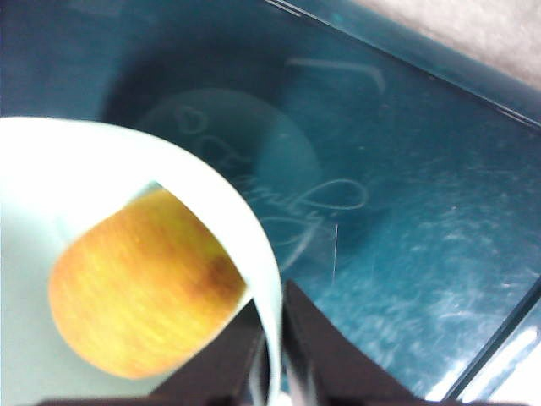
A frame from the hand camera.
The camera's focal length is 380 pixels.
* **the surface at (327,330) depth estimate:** 8.9 centimetres
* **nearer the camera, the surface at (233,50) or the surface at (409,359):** The surface at (233,50)
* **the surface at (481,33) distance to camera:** 13.4 centimetres
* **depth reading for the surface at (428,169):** 14.7 centimetres
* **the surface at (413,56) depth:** 13.5 centimetres
